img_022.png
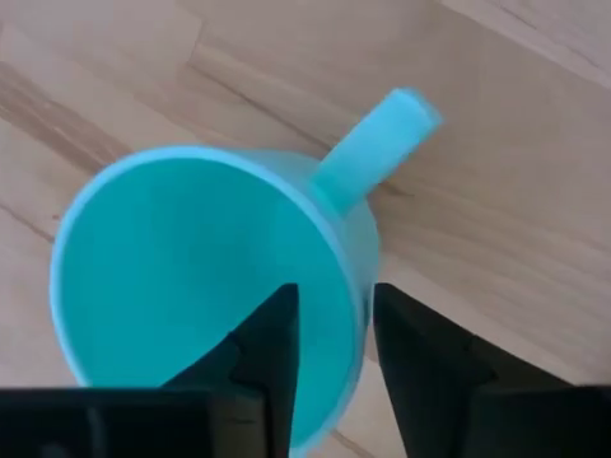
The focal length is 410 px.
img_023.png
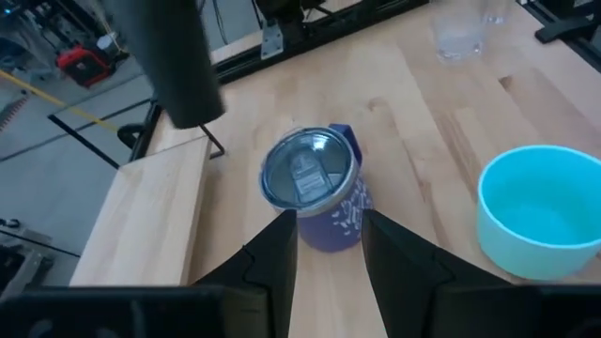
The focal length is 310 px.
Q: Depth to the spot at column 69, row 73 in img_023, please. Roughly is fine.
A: about 359 centimeters
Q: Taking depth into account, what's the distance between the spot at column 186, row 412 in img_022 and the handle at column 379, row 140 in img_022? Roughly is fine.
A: about 8 centimeters
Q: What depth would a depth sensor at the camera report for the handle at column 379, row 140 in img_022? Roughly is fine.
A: about 10 centimeters
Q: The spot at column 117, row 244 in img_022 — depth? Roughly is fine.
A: about 12 centimeters
